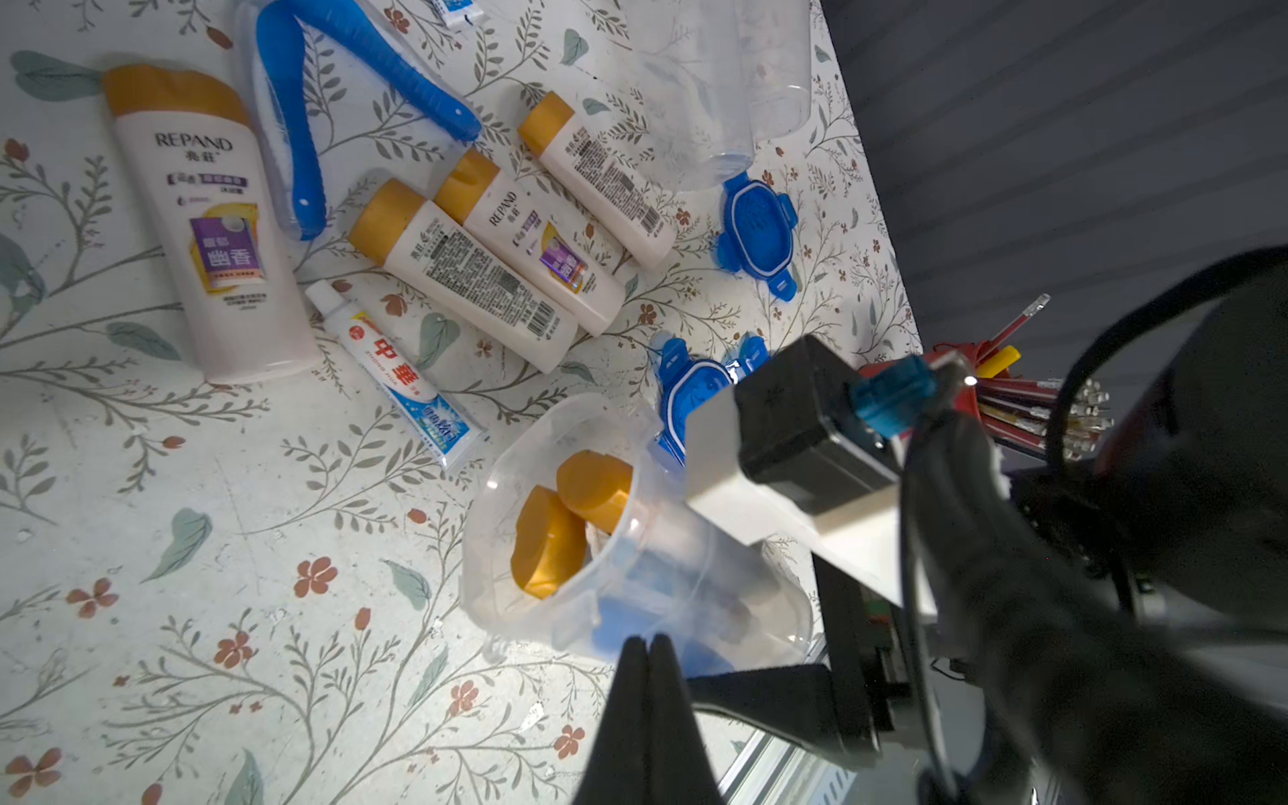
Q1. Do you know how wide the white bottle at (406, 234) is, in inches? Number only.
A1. 1.4

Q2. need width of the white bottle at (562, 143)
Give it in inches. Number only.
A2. 1.4

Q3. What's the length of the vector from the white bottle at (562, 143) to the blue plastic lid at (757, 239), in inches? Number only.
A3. 8.1

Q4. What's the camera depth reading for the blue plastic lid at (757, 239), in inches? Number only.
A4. 16.3

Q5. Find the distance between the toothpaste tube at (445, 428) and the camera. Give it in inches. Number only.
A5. 9.2

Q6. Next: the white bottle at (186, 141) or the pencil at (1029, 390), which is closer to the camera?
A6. white bottle

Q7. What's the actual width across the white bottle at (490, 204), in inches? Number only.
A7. 1.3

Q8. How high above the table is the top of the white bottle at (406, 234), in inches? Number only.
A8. 1.1

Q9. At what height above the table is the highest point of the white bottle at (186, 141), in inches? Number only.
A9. 1.0

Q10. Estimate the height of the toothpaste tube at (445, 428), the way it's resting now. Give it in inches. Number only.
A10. 0.8

